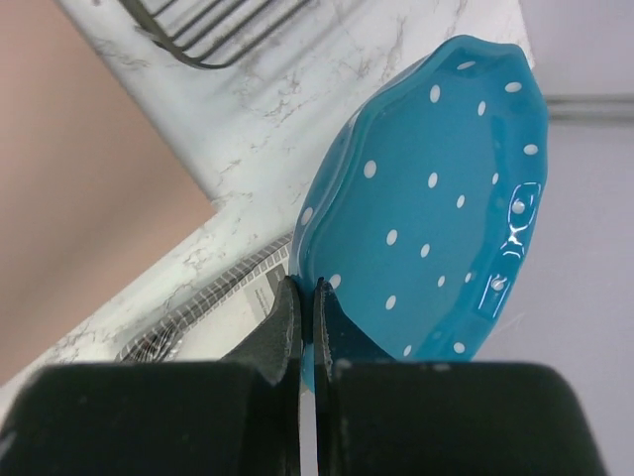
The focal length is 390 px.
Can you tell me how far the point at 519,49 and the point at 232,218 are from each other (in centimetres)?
24.4

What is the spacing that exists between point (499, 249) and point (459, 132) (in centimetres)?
10.5

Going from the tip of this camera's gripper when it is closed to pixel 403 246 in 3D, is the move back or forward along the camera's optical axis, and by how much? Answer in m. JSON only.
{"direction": "forward", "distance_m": 0.042}

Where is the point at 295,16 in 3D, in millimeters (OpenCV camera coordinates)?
(-16, -185, 321)

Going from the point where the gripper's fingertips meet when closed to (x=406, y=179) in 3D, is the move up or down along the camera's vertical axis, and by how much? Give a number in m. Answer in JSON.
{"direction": "up", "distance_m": 0.047}

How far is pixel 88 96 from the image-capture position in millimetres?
250

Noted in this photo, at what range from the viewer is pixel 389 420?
0.031 metres

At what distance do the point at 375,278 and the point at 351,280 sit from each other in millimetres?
20

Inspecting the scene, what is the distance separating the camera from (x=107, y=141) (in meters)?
0.262

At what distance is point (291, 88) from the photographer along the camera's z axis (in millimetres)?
337

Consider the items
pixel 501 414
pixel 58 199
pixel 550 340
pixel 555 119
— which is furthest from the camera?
pixel 555 119

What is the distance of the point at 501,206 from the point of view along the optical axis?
247 mm

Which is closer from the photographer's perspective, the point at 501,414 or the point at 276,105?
the point at 501,414

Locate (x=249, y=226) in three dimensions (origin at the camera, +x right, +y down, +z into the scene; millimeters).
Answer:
(-60, -11, 351)

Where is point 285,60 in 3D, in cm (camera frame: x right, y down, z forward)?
(-2.5, -15.1, 32.7)

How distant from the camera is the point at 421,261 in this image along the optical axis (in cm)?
21.0

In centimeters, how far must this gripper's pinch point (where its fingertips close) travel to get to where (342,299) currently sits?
2.4

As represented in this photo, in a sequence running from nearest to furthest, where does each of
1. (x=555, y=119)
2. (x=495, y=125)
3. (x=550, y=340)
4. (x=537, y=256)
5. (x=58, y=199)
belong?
(x=495, y=125), (x=58, y=199), (x=550, y=340), (x=537, y=256), (x=555, y=119)

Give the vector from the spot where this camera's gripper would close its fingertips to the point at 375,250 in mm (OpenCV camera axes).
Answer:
(29, -15, 26)

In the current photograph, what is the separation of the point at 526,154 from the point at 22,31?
0.307 m

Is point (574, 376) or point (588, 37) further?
point (588, 37)

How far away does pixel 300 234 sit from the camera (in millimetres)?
131

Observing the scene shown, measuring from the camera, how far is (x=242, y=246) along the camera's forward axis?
1.158 feet

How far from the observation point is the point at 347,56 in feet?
1.174

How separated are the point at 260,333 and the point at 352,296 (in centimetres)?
8.3

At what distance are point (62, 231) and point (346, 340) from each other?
24.9 centimetres

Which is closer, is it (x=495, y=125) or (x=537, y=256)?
(x=495, y=125)
